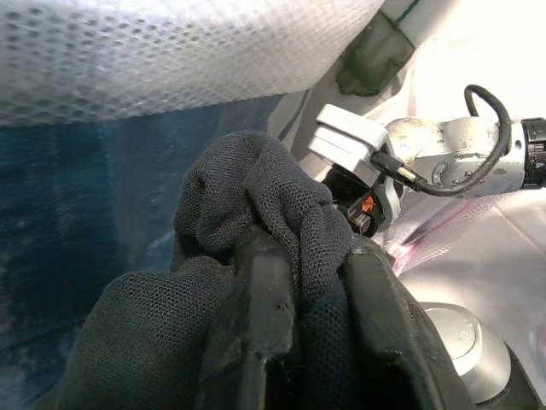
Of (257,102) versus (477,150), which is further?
(257,102)

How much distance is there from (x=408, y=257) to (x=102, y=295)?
1.220ft

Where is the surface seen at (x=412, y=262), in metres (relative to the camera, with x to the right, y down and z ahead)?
(0.161, 0.067, 0.404)

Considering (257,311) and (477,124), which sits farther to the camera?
(477,124)

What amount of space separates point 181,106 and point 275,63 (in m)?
0.093

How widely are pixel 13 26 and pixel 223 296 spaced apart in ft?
0.505

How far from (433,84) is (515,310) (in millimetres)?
274

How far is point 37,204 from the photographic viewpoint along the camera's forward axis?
23.5 cm

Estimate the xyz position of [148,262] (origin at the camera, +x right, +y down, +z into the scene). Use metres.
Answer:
(-0.133, 0.060, 0.364)

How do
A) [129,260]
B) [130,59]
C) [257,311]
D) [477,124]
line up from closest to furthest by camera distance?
[257,311] < [130,59] < [477,124] < [129,260]

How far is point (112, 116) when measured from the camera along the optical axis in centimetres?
22.4

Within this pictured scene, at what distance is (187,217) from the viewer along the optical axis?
11.4cm

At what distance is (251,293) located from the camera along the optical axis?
0.218ft

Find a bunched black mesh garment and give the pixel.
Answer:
[257, 196]

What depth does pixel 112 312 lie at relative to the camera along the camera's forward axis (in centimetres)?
8.3

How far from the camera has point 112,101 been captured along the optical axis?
21.2 cm

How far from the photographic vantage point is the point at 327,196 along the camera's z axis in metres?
0.092

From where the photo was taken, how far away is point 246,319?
6.0 centimetres
